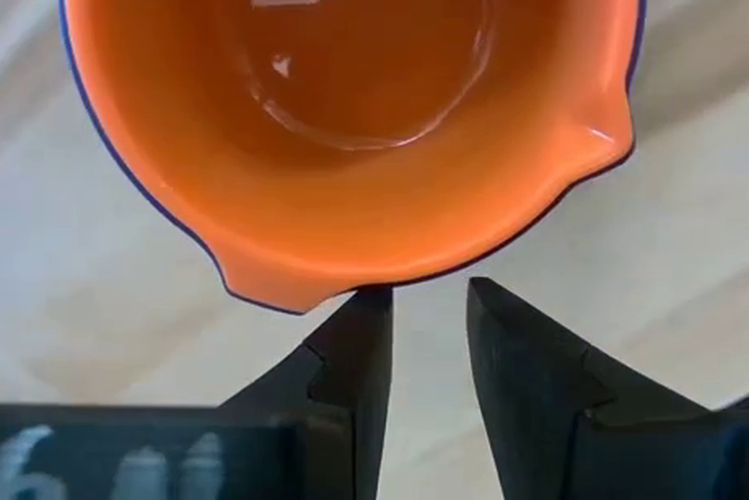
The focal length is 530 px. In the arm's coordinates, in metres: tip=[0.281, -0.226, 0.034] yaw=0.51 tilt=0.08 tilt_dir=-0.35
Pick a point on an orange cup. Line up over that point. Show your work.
Orange cup: pixel (354, 69)
Where the gripper would land: (414, 213)
Offset right in the picture ≈ -0.016 m
Offset up in the picture ≈ 0.041 m
Picture right, in the arm's axes = (cos(yaw), sin(yaw)) = (cos(0.51), sin(0.51)) = (0.873, 0.488)
Picture up, in the arm's axes = (-sin(yaw), cos(yaw)) = (-0.488, 0.873)
Move = offset right × picture right + offset up × picture up = -0.016 × (0.873, 0.488) + 0.041 × (-0.488, 0.873) = (-0.034, 0.028) m
Target = tip + move = (0.281, -0.226) + (-0.034, 0.028) = (0.247, -0.198) m
Distance to move = √((-0.034)² + 0.028²) = 0.044 m
Lined up before moving (within 0.02 m)? 0.044 ≥ 0.02, so no
